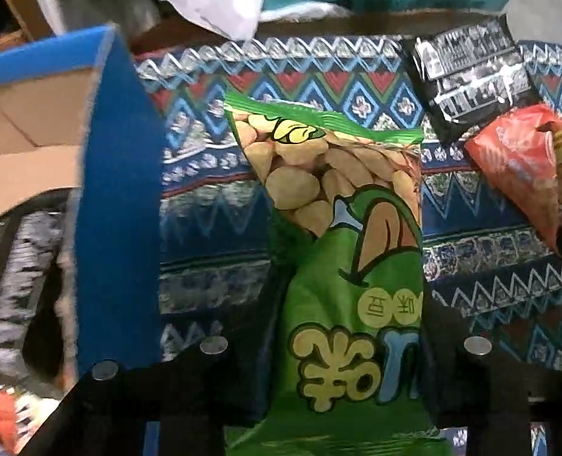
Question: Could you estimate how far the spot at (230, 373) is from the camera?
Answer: approx. 7.9 cm

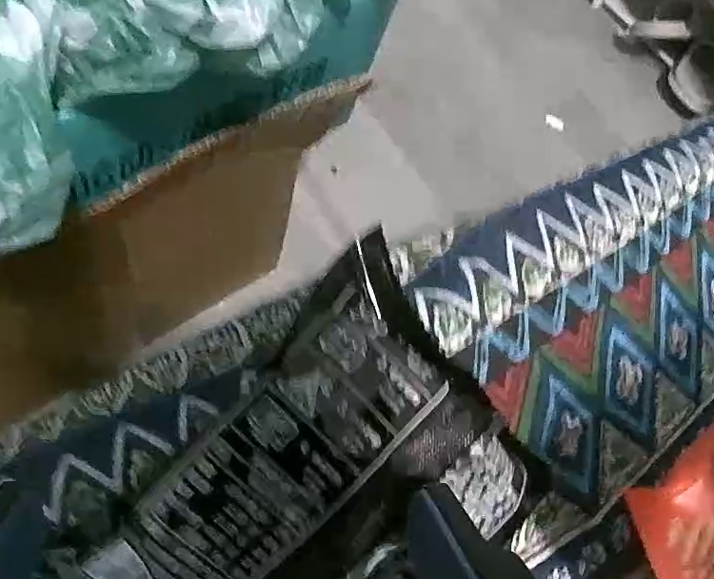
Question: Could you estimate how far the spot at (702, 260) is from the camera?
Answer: approx. 21.0 cm

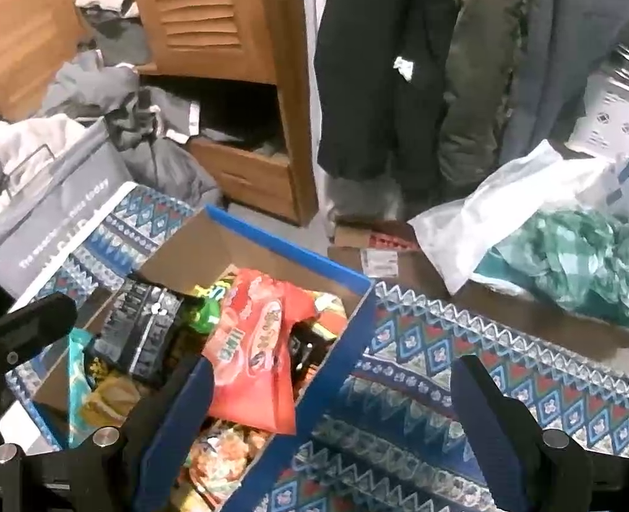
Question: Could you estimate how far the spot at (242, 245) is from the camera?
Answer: approx. 43.3 cm

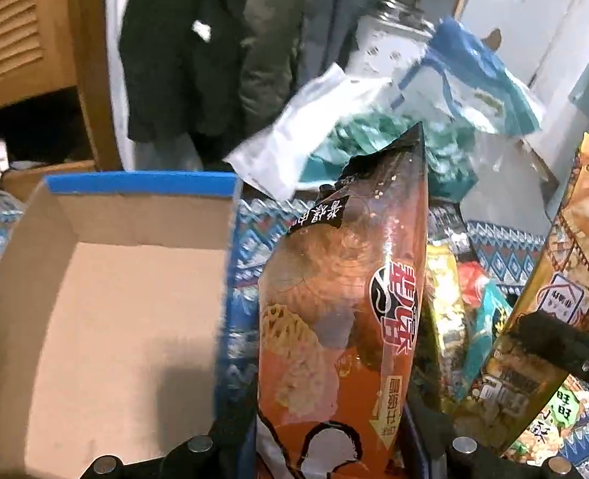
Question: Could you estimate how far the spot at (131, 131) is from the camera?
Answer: approx. 51.4 cm

